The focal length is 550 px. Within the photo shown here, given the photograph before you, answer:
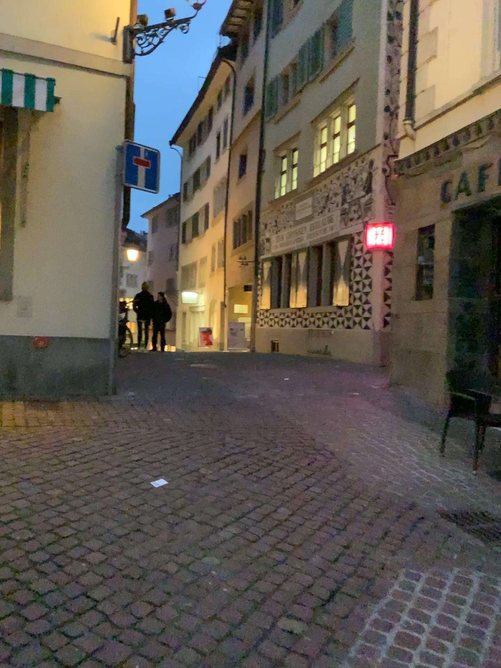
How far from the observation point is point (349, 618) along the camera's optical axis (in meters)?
2.41

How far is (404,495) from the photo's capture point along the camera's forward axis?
4.03 m

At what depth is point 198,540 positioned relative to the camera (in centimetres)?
300

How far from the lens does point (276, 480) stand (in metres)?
4.08

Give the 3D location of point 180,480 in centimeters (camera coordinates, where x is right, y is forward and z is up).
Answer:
(-49, 388, -107)

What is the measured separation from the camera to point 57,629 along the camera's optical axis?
7.04 ft

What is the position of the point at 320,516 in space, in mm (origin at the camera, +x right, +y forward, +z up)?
(450, 3488, -1196)

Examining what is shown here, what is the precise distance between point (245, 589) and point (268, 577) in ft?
0.58

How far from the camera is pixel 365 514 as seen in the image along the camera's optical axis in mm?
3615

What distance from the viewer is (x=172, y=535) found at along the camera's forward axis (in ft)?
9.91

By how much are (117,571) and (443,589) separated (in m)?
1.58

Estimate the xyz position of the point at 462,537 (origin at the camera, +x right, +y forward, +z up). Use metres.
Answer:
(1.31, 3.41, -1.30)

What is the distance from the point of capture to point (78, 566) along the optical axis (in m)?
2.60

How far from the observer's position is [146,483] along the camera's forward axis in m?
3.74
